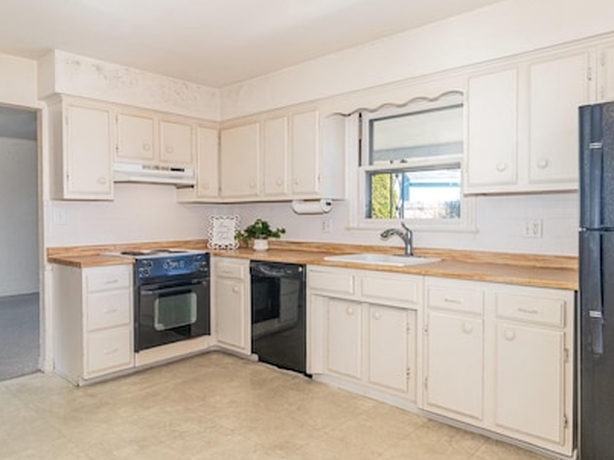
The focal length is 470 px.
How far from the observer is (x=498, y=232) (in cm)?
316

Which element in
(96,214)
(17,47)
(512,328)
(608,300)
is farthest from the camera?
(96,214)

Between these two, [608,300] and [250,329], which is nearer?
[608,300]

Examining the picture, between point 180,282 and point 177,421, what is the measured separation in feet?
4.26

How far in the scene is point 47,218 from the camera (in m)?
3.70

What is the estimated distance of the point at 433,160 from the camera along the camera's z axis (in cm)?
353

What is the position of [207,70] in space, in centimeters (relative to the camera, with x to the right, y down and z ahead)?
(-87, -139, 403)

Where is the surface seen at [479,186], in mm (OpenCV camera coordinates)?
(1059, -269, 2933)

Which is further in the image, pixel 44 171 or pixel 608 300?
pixel 44 171

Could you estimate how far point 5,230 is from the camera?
23.3 feet

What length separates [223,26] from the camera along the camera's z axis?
3108mm

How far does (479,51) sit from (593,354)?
1855 millimetres

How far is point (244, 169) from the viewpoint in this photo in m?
4.37

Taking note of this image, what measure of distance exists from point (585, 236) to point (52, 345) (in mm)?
3746

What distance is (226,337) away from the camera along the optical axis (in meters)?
4.08

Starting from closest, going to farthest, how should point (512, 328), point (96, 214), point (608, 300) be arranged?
point (608, 300)
point (512, 328)
point (96, 214)

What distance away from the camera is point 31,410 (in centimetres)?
294

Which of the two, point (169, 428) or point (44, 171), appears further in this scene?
point (44, 171)

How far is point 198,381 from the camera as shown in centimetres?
348

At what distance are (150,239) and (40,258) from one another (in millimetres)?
967

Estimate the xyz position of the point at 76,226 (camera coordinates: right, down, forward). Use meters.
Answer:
(-1.96, -0.03, 3.87)

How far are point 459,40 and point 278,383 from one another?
2.66 metres

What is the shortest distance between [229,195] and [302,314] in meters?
1.57
